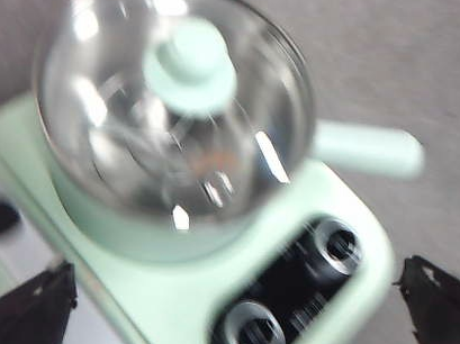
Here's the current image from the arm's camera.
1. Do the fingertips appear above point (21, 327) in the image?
Yes.
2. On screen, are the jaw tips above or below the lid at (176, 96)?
Below.
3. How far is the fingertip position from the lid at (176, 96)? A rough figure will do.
15 cm.
